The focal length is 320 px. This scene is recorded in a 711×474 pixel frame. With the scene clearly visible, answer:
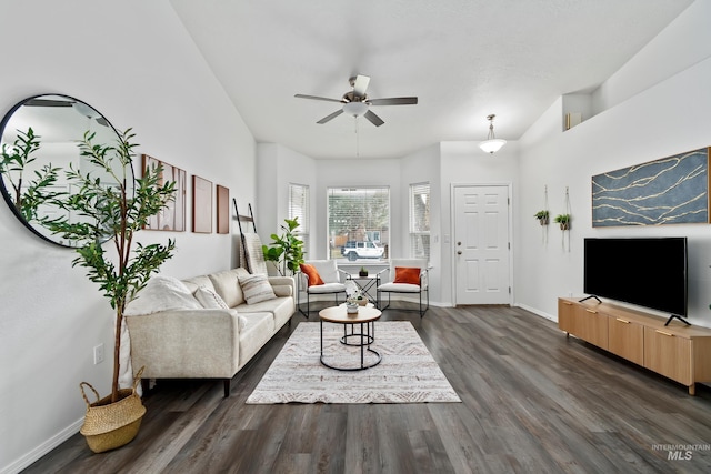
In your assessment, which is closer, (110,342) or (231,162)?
(110,342)

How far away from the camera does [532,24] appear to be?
3.03 m

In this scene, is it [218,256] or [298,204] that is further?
[298,204]

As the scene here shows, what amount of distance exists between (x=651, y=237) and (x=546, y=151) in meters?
2.11

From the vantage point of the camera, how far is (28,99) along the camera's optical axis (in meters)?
1.71

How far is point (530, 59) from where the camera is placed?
3.53m

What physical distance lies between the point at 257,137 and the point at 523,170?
180 inches

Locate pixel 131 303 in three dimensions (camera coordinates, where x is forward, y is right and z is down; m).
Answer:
(2.31, -1.64, 0.49)

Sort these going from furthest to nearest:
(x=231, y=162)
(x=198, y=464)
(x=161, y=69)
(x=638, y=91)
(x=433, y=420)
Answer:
(x=231, y=162) → (x=638, y=91) → (x=161, y=69) → (x=433, y=420) → (x=198, y=464)

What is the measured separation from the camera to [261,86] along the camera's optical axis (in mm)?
4004

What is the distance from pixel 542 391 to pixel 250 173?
483cm

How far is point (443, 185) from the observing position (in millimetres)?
5520

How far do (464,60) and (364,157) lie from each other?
2.97 meters

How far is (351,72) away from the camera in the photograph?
3.62 meters

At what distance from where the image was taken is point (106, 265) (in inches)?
69.4

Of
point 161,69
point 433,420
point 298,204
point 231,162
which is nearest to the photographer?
point 433,420

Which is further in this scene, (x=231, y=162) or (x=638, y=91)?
(x=231, y=162)

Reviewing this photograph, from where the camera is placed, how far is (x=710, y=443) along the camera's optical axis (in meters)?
1.83

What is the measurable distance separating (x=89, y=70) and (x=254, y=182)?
3382 millimetres

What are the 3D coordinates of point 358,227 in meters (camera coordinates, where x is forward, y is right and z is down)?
(6.35, 0.06, -0.20)

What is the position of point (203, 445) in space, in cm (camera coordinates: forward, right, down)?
(184, -88, 121)

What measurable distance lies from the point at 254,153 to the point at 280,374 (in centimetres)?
398

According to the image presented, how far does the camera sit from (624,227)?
3389 mm
